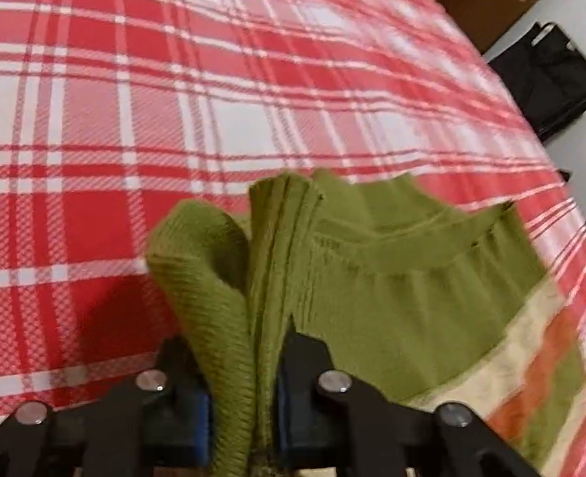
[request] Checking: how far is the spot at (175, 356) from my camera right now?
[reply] 9.0 cm.
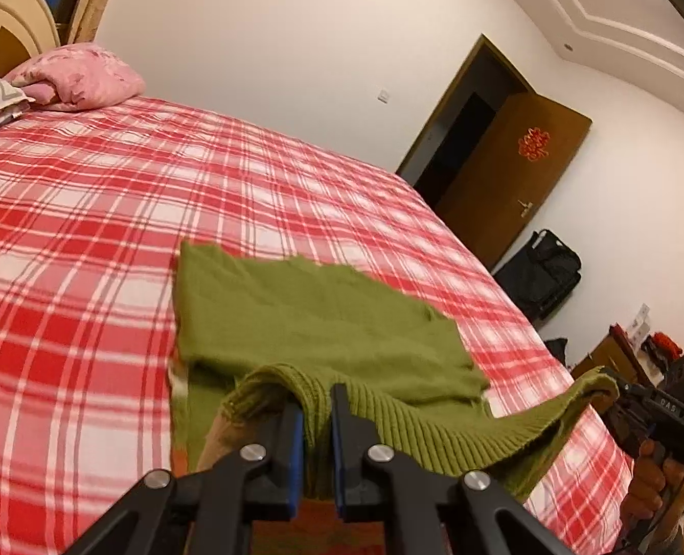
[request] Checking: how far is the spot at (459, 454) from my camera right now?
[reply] 11.0 cm.
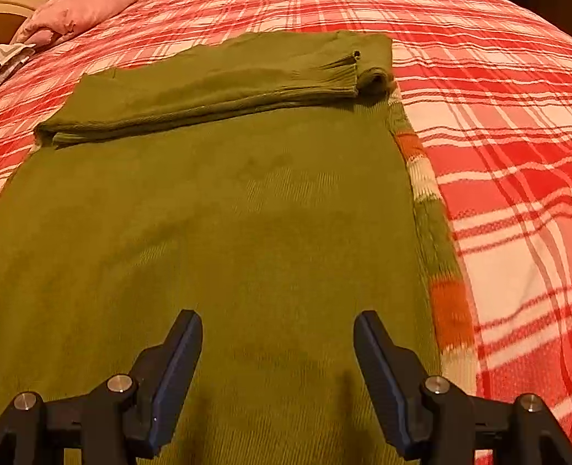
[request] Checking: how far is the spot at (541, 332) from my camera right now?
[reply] 12.4 cm.
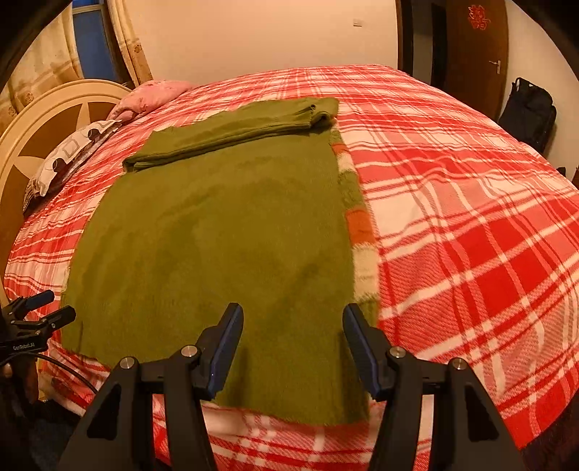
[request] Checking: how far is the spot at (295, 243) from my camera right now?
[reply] 16.8 cm.
